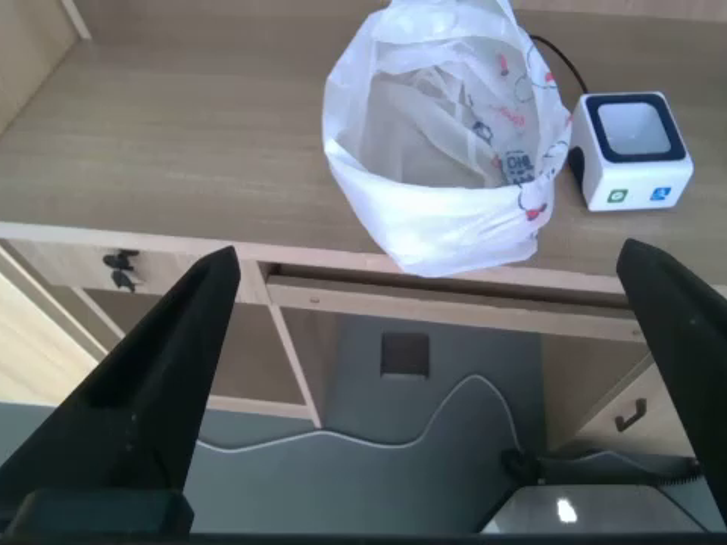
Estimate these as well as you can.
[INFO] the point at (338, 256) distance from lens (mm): 469
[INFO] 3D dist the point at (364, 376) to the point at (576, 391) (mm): 439
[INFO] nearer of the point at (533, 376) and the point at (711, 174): point at (711, 174)
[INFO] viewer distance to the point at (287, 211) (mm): 494
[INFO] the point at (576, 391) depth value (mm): 871
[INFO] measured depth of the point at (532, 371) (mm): 1095
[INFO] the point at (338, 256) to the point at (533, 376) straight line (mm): 774
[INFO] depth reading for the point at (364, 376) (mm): 1104
